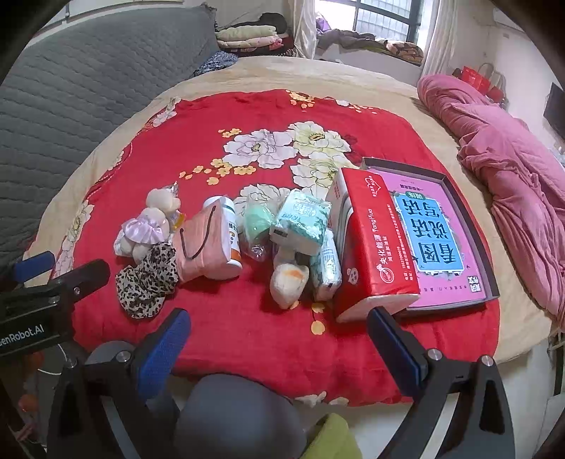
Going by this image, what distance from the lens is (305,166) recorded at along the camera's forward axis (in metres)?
0.400

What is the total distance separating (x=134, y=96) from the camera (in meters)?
0.615

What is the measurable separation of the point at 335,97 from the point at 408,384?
2.919 feet

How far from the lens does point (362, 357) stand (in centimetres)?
21.3

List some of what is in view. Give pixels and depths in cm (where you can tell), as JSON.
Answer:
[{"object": "pink book", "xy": [438, 233], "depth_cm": 32.1}, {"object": "red tissue pack", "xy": [374, 254], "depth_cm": 20.1}, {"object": "pink quilt", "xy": [512, 159]}, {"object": "white supplement bottle", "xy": [231, 235]}]

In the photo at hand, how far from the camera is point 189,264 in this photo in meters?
0.236

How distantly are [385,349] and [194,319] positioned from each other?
220 millimetres

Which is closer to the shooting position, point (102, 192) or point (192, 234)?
point (192, 234)

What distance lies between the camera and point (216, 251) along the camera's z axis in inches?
8.75

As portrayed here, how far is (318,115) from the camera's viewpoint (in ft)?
1.754

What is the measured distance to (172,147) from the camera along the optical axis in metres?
0.445

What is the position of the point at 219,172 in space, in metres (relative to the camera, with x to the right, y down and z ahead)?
(-0.117, -0.142, 0.390)

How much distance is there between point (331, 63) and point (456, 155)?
1.263m

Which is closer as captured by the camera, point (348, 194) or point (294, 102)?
point (348, 194)

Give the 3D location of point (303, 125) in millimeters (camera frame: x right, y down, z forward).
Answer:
(61, -311, 497)

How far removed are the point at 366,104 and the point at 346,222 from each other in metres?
0.731

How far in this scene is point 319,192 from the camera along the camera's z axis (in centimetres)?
35.6

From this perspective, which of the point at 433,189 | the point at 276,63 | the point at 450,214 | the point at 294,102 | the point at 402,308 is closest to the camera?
the point at 402,308
